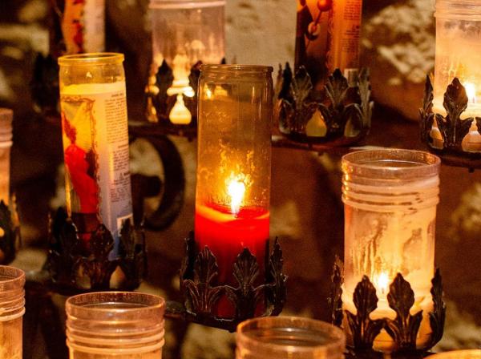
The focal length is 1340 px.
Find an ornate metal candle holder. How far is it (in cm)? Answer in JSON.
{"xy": [237, 295], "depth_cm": 105.0}
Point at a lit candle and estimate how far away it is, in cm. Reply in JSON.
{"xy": [233, 166], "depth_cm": 107.1}
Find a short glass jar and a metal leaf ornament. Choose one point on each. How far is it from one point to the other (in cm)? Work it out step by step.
Short glass jar: pixel (390, 231), depth ≈ 100.0 cm
Metal leaf ornament: pixel (438, 309), depth ≈ 100.7 cm
Offset in the image plane ≈ 7.0 cm
Depth offset = 100.7 − 100.0 = 0.7 cm
Distance = √(offset in the image plane² + depth offset²) = √(7.0² + 0.7²) = 7.0 cm
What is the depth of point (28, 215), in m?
1.421
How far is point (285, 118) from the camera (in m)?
1.088
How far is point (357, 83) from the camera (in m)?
1.085
